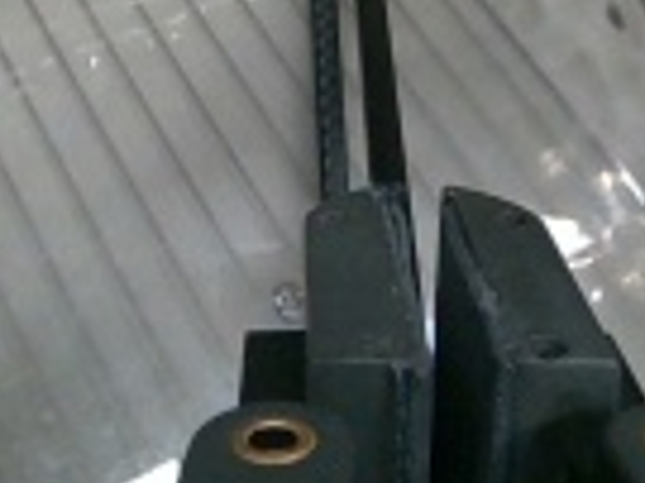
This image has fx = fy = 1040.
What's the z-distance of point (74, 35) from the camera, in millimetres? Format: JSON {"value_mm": 221}
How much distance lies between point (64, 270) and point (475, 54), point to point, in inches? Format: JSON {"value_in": 3.9}
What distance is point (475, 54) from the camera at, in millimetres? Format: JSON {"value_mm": 224}
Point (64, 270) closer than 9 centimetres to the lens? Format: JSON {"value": false}
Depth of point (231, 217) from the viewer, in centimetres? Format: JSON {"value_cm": 20.2}
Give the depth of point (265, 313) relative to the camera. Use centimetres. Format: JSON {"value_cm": 19.4}
